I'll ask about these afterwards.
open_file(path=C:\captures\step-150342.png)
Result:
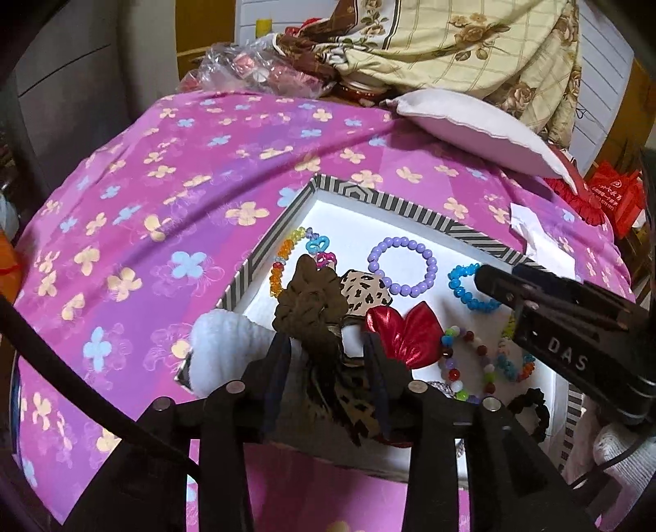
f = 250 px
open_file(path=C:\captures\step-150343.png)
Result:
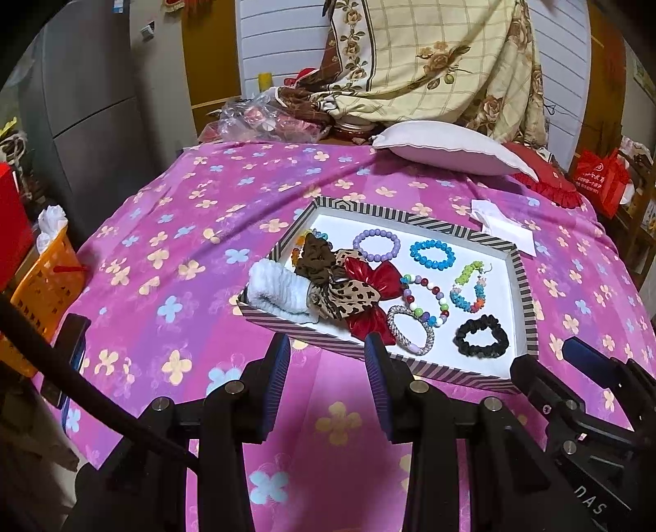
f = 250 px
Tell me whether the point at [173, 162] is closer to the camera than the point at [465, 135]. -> No.
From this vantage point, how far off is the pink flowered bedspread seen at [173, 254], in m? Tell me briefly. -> I'd estimate 0.343 metres.
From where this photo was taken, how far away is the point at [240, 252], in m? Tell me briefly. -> 0.356 metres from the camera.
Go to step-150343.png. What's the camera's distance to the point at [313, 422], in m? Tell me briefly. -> Its depth is about 0.200 metres.
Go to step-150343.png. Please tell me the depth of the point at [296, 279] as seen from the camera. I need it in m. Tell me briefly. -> That's 0.271 metres.
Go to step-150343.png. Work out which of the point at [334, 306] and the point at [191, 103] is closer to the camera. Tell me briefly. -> the point at [334, 306]
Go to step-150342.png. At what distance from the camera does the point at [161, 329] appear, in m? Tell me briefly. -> I'd estimate 0.171 metres.
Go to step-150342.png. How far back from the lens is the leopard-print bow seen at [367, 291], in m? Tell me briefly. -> Its depth is about 0.188 metres.
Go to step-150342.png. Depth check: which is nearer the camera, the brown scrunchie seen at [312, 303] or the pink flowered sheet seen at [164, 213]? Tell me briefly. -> That would be the brown scrunchie.
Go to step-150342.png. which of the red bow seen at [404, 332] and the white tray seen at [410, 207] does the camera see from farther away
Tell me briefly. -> The farther one is the white tray.
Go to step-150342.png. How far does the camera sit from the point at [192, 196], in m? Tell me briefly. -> I'd estimate 0.236 metres.
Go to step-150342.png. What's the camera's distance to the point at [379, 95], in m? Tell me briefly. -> 0.598 metres from the camera.
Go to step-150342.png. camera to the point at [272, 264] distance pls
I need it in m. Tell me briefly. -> It's 0.213 metres away.
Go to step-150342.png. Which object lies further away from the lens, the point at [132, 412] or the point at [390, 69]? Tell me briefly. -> Farther: the point at [390, 69]
